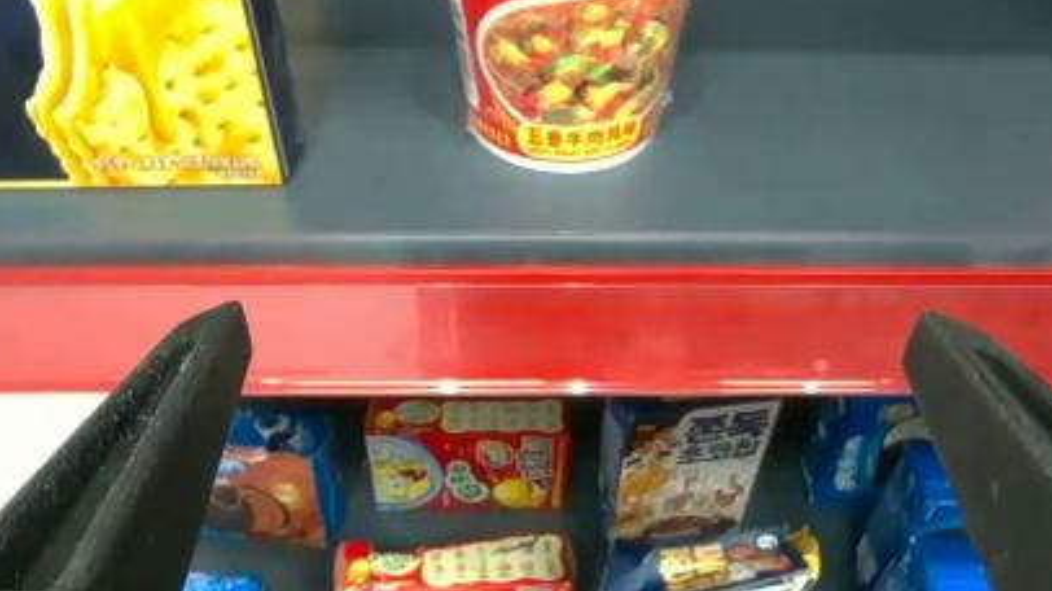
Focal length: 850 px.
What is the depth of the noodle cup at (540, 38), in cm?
26.5
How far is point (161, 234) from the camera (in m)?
0.260
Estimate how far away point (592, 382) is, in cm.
26.4
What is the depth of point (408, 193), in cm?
27.3
